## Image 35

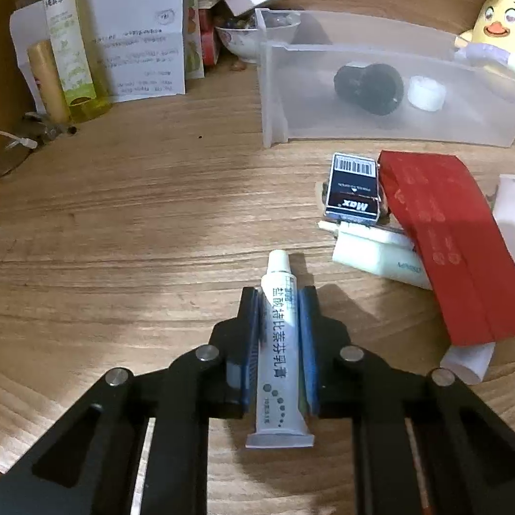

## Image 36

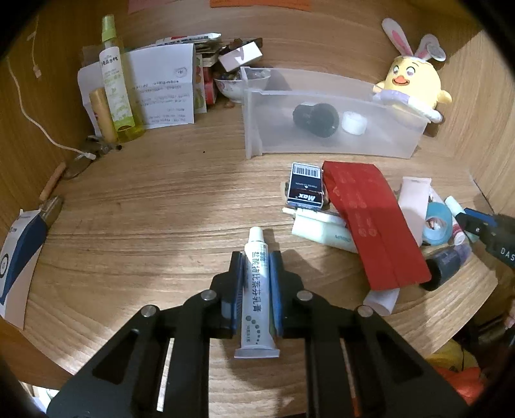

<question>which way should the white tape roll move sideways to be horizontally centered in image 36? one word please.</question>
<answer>left</answer>
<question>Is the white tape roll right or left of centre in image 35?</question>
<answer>right</answer>
